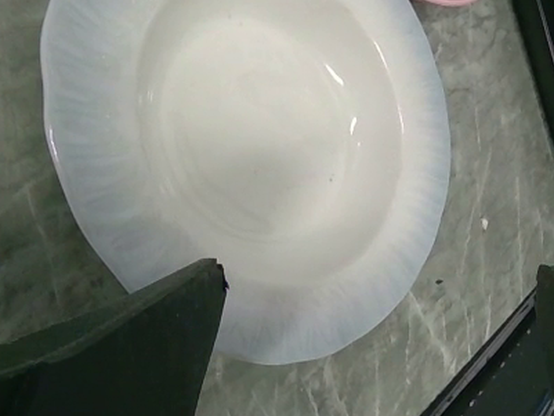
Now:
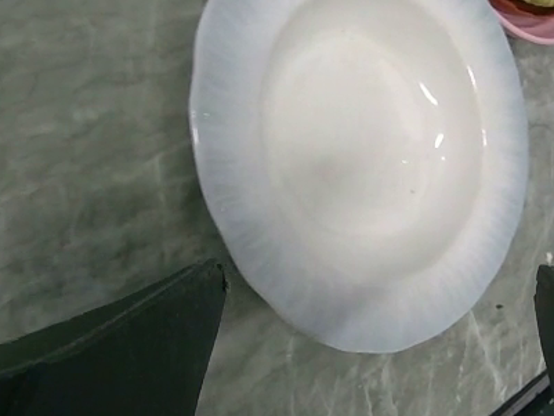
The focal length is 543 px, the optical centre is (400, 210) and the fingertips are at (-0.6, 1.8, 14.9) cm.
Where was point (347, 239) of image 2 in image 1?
[266, 242]
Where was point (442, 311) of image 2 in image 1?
[380, 299]
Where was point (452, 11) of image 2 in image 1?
out of view
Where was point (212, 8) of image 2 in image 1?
[54, 11]
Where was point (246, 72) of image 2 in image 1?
[112, 79]
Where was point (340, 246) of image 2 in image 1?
[258, 252]
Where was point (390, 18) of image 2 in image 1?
out of view
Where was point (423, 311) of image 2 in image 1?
[359, 304]
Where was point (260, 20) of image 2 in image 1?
[121, 14]
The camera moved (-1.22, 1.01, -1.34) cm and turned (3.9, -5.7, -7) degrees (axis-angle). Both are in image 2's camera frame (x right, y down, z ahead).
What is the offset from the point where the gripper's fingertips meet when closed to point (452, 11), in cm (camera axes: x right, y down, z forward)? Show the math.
In image 1: out of view, so can't triangulate
Depth by eye ~ 25.5 cm
Right of the camera = (x - centre x) * depth / focal length = (452 - 400) * 25.5 / 543 = 2.4 cm
Down from the camera = (y - centre y) * depth / focal length = (11 - 210) * 25.5 / 543 = -9.3 cm
From the fingertips = (right, down, depth) - fingertips = (2.4, -9.3, 25.5) - (-0.6, 1.8, 14.9) = (3.0, -11.1, 10.6) cm
If I closed now, would that point be between the fingertips? no
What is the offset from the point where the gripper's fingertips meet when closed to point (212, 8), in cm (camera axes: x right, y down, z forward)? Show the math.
In image 1: (54, 11)
Lens distortion: small
With the camera's turn undone = (54, 11) rotated by (-3.9, 5.7, 7) degrees = (155, 27)
Shift in x = 155 - 212 = -57 px
Pixels from centre = 155 - 400 = -245 px
Depth = (focal length * move right - pixels from centre * move ahead) / shift = (543 * (-1.22) - (-245) * (-1.34)) / (-57) = (-662.46 - 328.3) / (-57) = -990.76 / (-57) = 17.4 cm
Right of the camera = (x - centre x) * depth / focal length = (212 - 400) * 17.4 / 543 = -6.0 cm
Down from the camera = (y - centre y) * depth / focal length = (8 - 210) * 17.4 / 543 = -6.5 cm
From the fingertips = (right, down, depth) - fingertips = (-6.0, -6.5, 17.4) - (-0.6, 1.8, 14.9) = (-5.4, -8.3, 2.5) cm
If I closed now, would that point be between the fingertips? no
